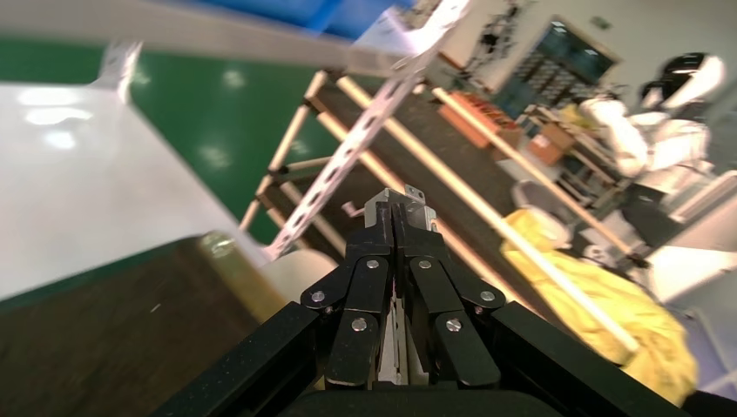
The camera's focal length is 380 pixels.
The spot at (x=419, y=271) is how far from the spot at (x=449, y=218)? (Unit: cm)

82.6 cm

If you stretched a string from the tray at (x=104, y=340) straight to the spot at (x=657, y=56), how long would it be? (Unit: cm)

538.8 cm

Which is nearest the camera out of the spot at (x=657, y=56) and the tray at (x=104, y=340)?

the tray at (x=104, y=340)

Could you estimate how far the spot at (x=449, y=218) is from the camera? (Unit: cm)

92.4 cm

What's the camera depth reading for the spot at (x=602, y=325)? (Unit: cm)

82.5 cm

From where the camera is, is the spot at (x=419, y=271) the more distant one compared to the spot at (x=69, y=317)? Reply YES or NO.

NO

